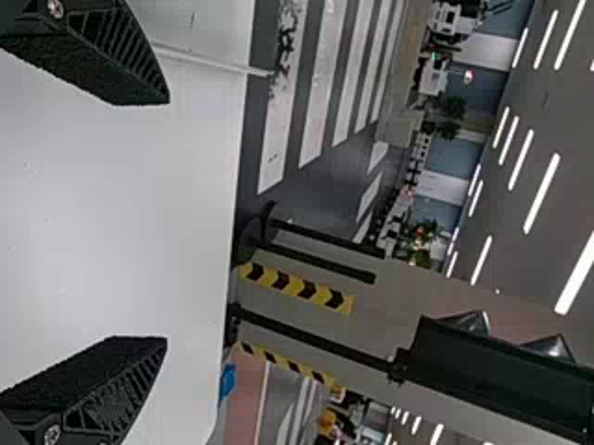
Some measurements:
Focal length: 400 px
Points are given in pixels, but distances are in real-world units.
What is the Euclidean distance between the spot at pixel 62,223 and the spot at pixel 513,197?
8.37 m.
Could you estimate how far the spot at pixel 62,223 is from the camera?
0.36 m.
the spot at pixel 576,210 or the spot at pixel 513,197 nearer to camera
The spot at pixel 576,210.
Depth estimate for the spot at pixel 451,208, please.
14.79 m.
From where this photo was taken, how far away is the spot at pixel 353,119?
4.72 m.
